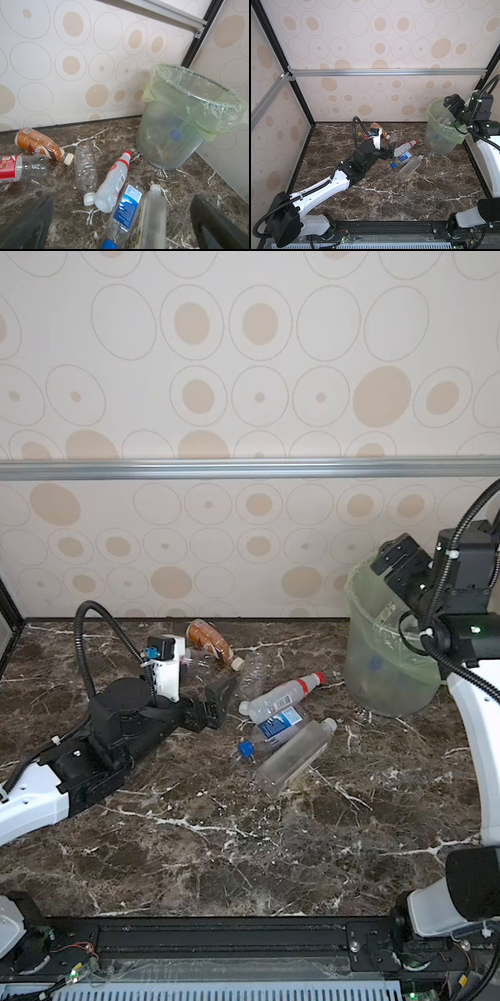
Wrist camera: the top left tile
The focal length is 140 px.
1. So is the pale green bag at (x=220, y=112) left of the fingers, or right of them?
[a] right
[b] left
[a]
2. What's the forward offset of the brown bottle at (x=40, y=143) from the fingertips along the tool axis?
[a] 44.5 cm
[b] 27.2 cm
[b]
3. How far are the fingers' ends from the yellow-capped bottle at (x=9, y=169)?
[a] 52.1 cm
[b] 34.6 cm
[b]
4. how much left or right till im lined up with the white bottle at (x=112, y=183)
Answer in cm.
1.8 cm left.
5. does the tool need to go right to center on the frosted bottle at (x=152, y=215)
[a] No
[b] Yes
[b]
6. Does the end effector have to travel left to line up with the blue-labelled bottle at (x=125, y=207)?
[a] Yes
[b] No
[b]
